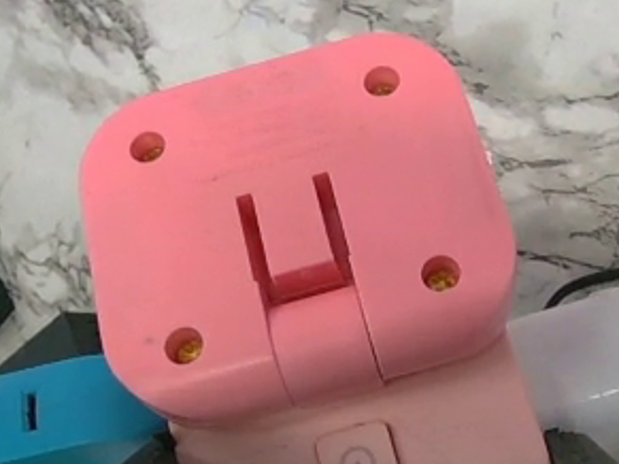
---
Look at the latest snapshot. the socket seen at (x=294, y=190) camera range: 0.133 metres
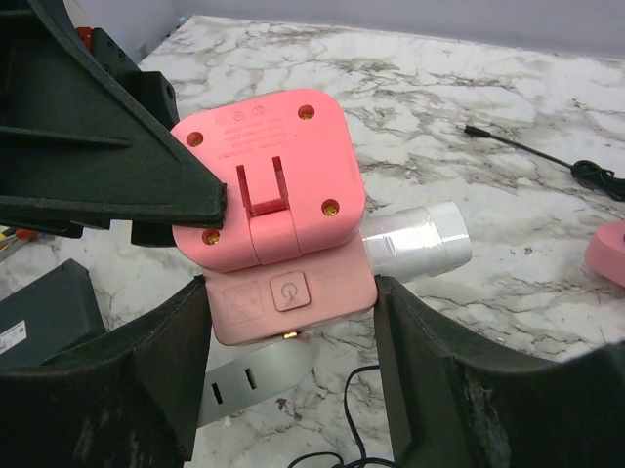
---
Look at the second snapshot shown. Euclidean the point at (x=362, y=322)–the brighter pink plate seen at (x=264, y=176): 0.228 metres
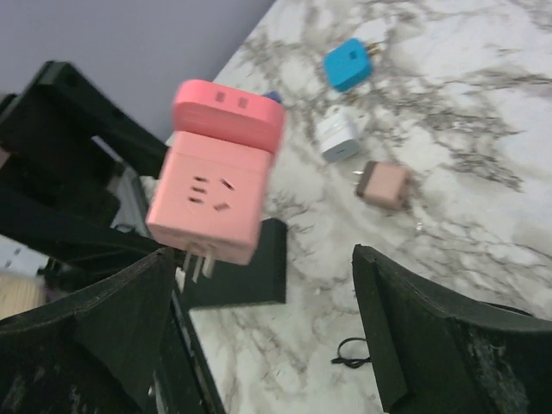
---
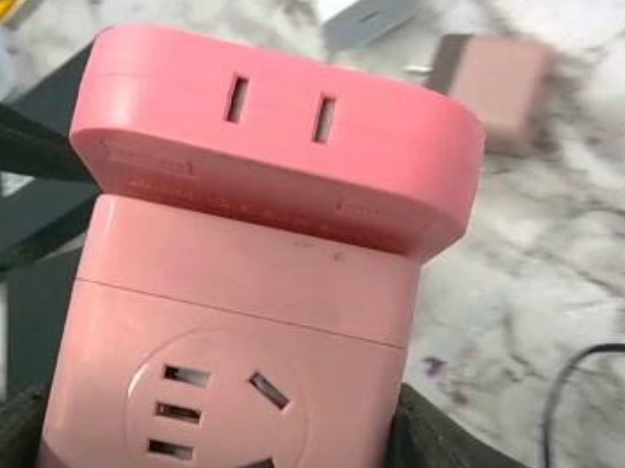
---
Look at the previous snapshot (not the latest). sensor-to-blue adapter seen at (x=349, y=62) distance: 0.435 metres
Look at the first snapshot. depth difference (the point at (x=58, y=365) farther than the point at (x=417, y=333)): 0.030 metres
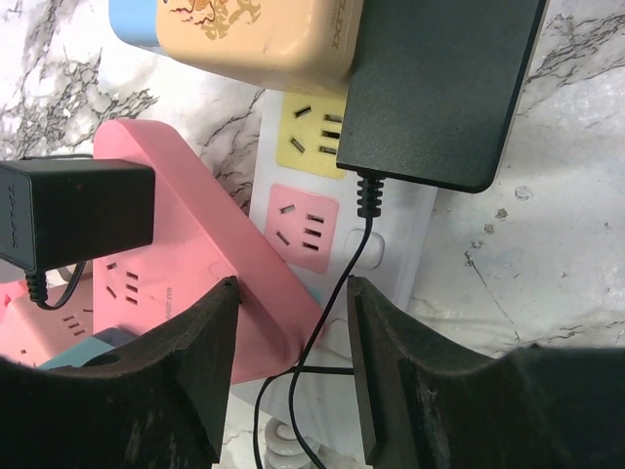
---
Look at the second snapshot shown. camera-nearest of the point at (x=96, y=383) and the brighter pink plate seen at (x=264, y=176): The point at (x=96, y=383)
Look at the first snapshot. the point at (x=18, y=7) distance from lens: 0.387 metres
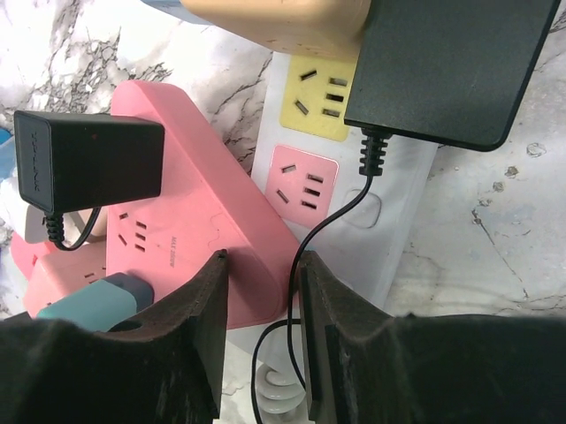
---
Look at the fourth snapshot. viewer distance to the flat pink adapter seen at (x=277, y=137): 0.099 metres
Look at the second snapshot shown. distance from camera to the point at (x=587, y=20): 0.433 metres
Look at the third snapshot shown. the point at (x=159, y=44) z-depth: 0.636 metres
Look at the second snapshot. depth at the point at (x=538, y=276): 0.317 metres
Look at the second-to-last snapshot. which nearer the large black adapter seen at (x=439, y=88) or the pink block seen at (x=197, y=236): The large black adapter
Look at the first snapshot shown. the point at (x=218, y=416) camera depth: 0.126 metres
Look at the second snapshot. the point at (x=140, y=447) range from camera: 0.081 metres
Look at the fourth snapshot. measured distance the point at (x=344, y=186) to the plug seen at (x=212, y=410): 0.043 metres
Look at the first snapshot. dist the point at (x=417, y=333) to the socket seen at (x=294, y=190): 0.030 metres
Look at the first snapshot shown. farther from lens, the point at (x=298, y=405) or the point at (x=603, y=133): The point at (x=603, y=133)
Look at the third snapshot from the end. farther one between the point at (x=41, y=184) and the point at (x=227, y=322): The point at (x=41, y=184)
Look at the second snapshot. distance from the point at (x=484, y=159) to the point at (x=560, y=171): 0.071 metres
